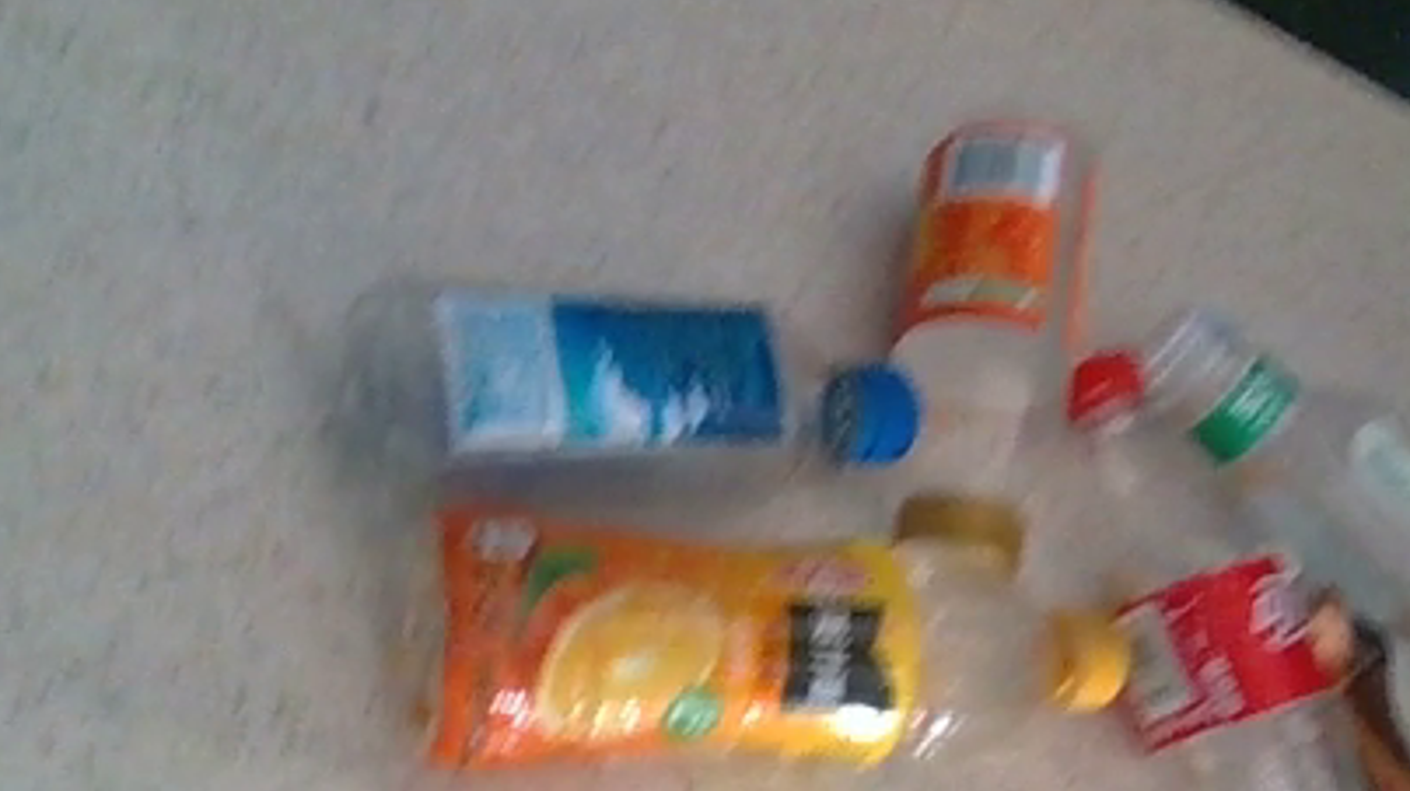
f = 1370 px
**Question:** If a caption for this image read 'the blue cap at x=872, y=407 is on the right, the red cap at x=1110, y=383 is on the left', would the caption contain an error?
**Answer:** yes

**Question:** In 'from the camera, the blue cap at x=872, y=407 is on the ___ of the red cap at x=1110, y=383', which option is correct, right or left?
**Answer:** left

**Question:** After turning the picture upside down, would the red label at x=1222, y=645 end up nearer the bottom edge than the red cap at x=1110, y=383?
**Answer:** no

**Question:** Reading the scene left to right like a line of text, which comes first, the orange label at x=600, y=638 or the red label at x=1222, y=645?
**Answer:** the orange label

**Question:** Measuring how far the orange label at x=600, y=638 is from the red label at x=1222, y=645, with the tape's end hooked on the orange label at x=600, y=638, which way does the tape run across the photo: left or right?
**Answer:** right

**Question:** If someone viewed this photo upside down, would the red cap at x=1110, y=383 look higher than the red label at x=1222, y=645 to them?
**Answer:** no

